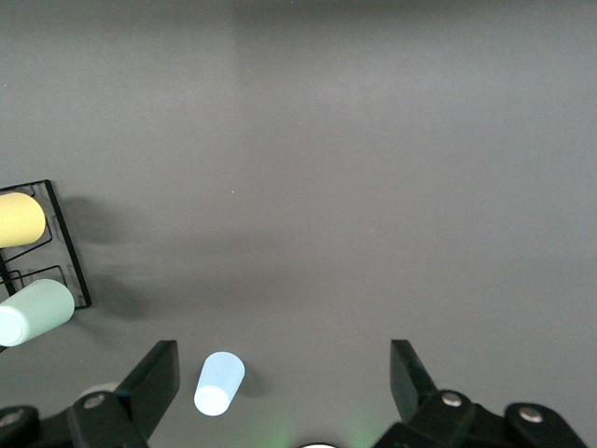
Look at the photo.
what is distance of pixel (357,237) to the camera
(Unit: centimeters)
About 58.6 centimeters from the camera.
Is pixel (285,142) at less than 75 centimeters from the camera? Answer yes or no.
yes
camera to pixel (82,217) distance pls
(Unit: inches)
It's 23.3 inches away.
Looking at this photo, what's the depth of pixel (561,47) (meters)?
Around 0.503 meters.
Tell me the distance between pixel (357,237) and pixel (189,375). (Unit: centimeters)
About 40.2 centimeters.
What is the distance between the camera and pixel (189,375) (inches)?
Somewhere near 26.2 inches.
